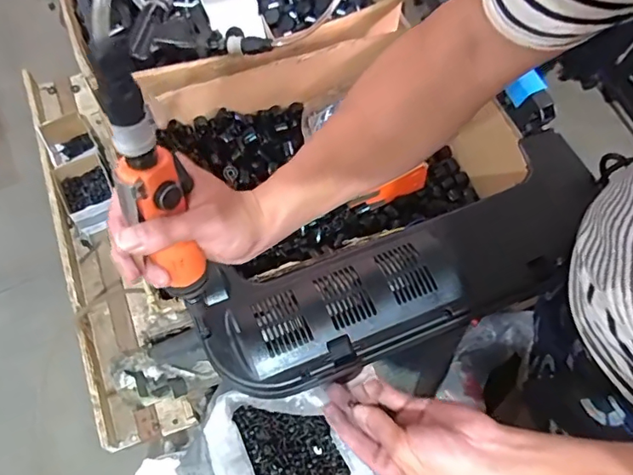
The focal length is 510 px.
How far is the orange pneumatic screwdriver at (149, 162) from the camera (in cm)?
34.6
